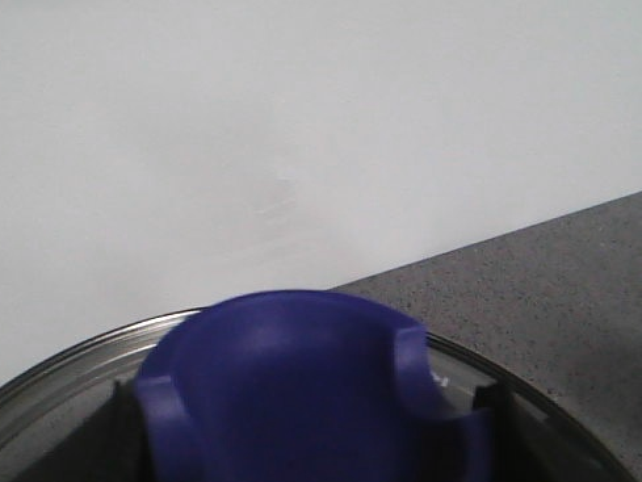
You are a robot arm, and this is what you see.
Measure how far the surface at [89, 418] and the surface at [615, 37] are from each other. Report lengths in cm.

49.0 cm.

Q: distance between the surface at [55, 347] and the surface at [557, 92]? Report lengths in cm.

38.5 cm.

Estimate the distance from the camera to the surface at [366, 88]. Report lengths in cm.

40.0 cm.

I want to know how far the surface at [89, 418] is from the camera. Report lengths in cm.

9.2 cm.

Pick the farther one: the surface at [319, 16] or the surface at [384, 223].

The surface at [384, 223].

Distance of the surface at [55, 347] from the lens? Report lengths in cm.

38.8 cm.

